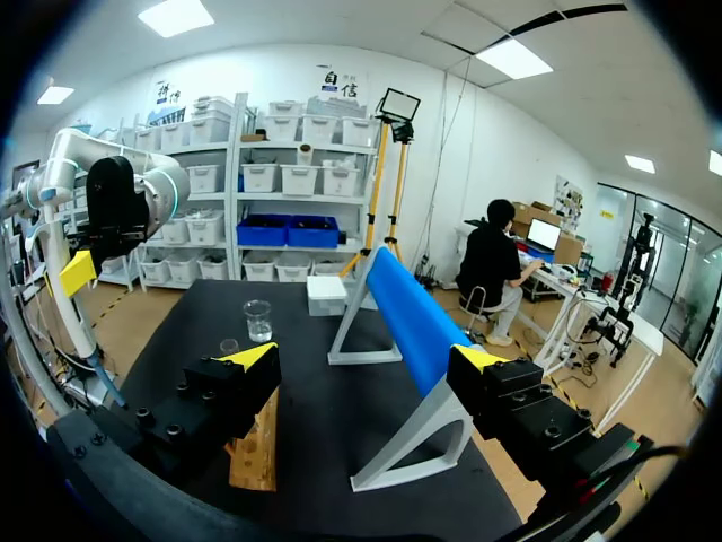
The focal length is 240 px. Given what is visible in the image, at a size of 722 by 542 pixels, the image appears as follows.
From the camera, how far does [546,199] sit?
9.664 ft

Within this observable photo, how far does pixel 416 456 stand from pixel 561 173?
15.075 feet

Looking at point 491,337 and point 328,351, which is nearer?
point 328,351

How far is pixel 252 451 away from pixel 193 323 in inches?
17.78

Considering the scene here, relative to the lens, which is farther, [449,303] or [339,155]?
[449,303]

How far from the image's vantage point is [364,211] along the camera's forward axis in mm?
2379

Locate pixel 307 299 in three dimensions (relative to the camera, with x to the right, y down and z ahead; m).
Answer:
(-0.181, 0.112, 0.719)

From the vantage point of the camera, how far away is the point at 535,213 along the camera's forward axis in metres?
2.594

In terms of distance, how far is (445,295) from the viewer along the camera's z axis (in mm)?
2600

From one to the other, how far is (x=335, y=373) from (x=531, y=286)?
314.1 centimetres

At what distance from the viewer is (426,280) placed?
2.768 m

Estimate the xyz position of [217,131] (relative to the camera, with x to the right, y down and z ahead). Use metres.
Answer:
(-1.247, -1.108, 1.484)

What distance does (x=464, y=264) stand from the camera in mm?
1661

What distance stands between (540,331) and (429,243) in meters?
1.619

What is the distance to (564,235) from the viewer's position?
7.745ft

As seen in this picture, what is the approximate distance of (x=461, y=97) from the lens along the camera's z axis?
218.5cm

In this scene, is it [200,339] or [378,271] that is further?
[200,339]
